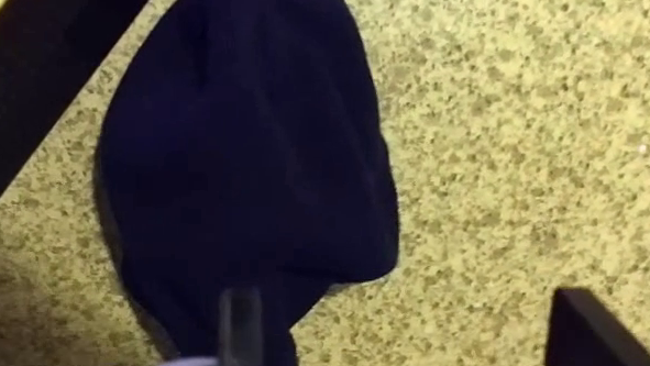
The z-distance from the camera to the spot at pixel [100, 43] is 1234 mm.
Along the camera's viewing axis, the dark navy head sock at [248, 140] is 401 mm out.
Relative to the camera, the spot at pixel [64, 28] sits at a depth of 1226 mm.
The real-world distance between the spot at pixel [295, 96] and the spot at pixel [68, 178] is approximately 135 mm.
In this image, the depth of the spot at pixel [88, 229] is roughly 443 mm.
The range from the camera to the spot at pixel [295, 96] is 411 mm.
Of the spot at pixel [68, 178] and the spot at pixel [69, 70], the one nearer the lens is the spot at pixel [68, 178].
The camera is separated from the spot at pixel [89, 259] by 445 mm.
